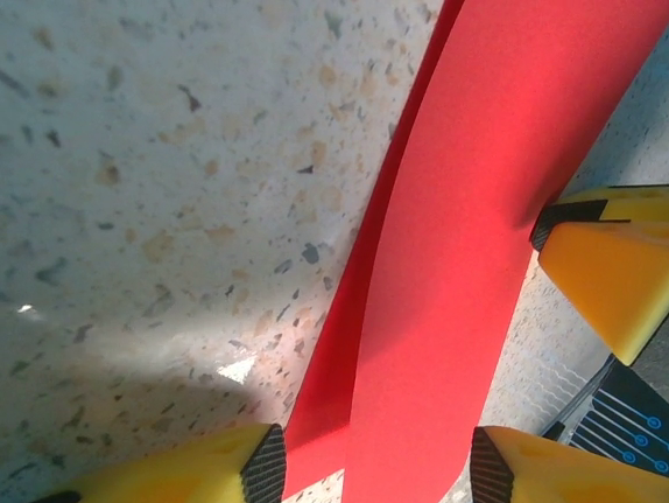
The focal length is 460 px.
After a 100 mm push forward along its pointing axis, is the end effector still shy of the red sheet at (522,81)? True or false?
False.
From the end effector's own viewpoint, up or down to point at the red sheet at (522,81)?
Up.
